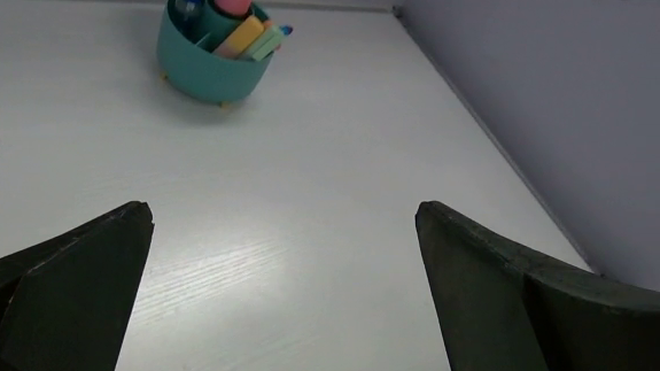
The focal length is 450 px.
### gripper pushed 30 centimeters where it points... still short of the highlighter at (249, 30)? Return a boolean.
true

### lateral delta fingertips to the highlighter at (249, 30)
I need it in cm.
left by 5.3

